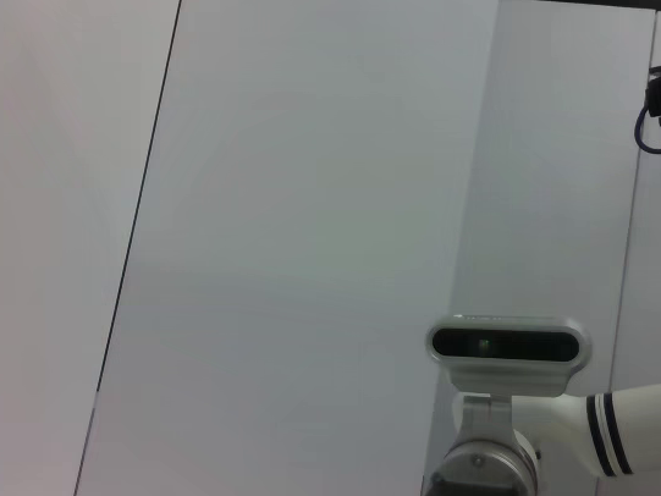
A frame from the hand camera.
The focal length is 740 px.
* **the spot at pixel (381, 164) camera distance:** 812 mm
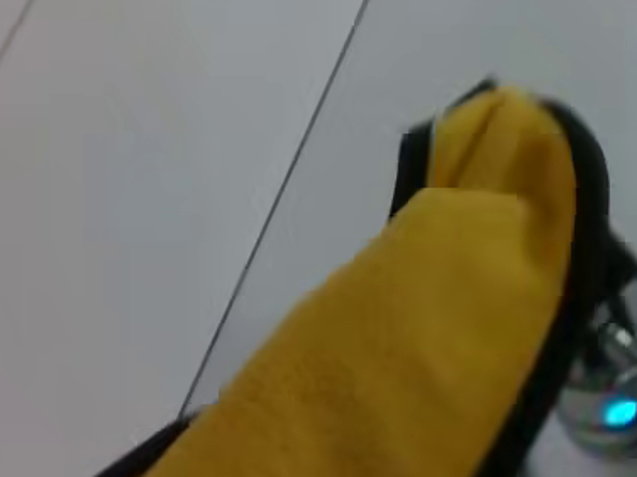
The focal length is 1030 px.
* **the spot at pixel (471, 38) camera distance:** 896 mm
